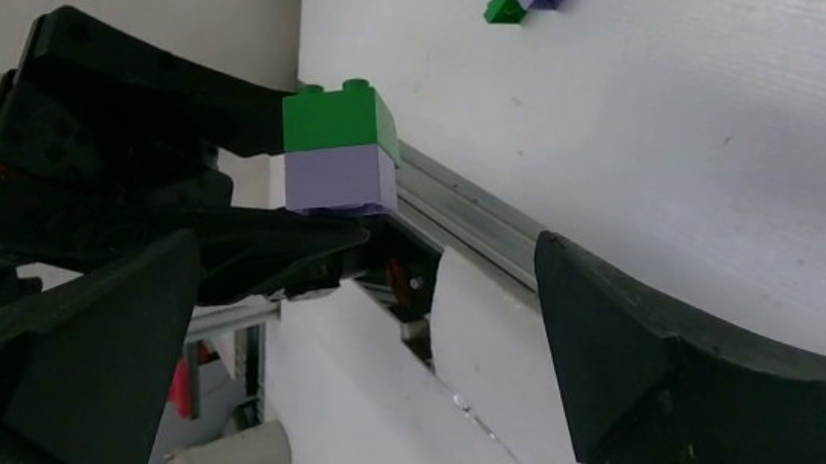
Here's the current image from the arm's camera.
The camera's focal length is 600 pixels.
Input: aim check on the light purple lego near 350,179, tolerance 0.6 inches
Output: no
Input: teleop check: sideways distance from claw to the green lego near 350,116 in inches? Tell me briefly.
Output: Probably 0.3 inches to the left.
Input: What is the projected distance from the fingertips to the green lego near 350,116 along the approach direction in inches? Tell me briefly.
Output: Roughly 2.4 inches ahead of the tips.
